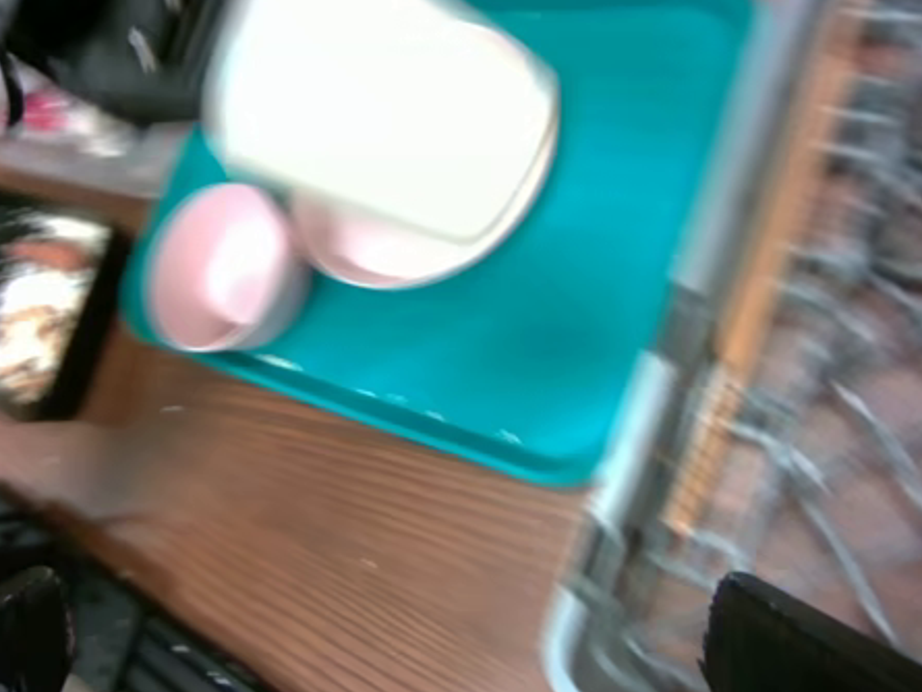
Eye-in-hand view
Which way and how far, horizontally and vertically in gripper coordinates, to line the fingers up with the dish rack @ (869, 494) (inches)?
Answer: Right by 8.2 in, down by 4.0 in
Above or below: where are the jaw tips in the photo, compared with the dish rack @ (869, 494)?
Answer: Below
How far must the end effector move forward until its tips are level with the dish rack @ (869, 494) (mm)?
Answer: About 168 mm
